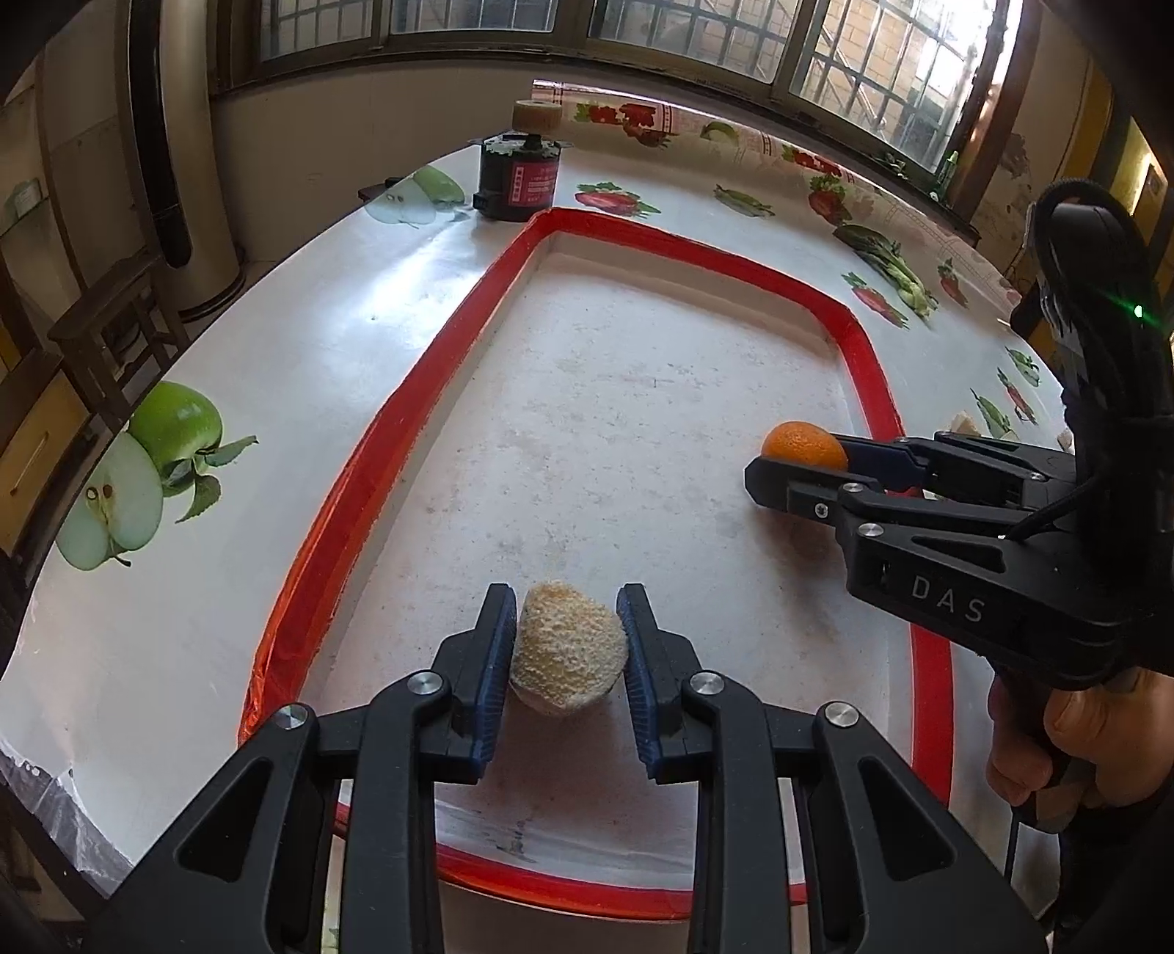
**Question:** Width across the pale rough fruit, please. I need it in meters.
**Answer:** 0.026 m

**Question:** Range to the red-rimmed tray? I need it in meters.
**Answer:** 0.142 m

**Question:** How far into the scene is the pale rough fruit, counting from the camera? I need it in meters.
**Answer:** 0.095 m

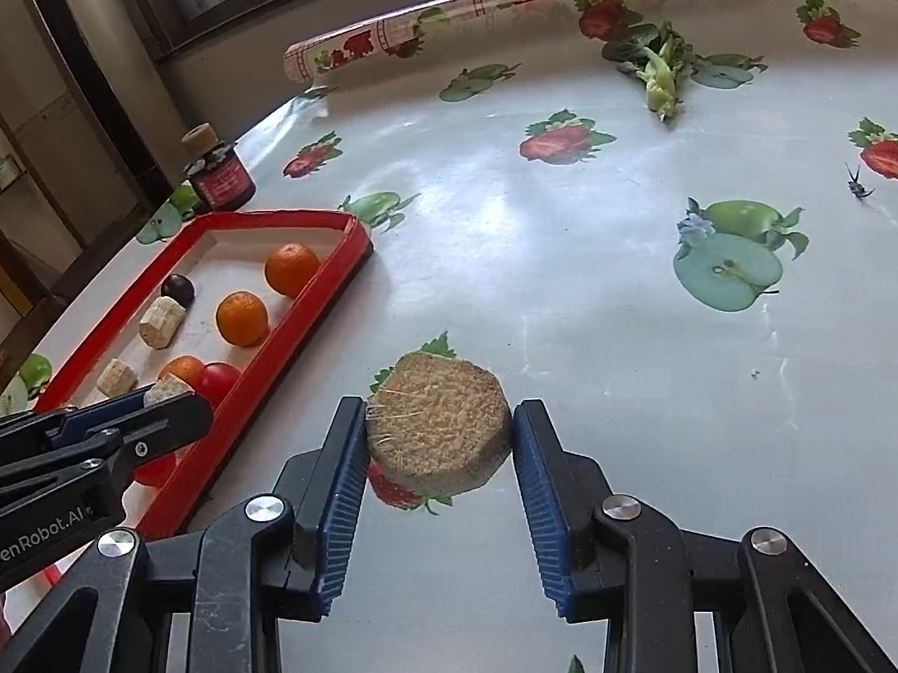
**Question:** Width across the larger round tan chunk, please. I need it in meters.
**Answer:** 0.037 m

**Question:** Range to the tray? I need it in meters.
**Answer:** 0.279 m

**Question:** How far into the scene is the larger round tan chunk, counting from the camera? I need it in meters.
**Answer:** 0.116 m

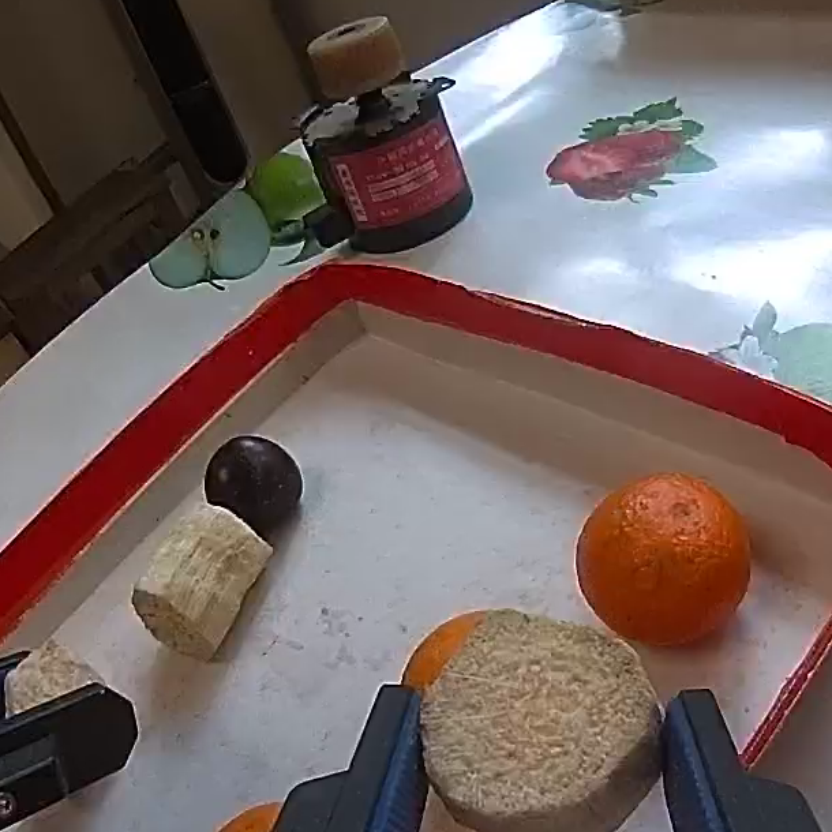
**Question:** Width across the orange, please. I need it in meters.
**Answer:** 0.036 m

**Question:** Range to the orange? I need it in meters.
**Answer:** 0.163 m

**Question:** How far into the scene is the round fibre block, counting from the camera? I need it in meters.
**Answer:** 0.115 m

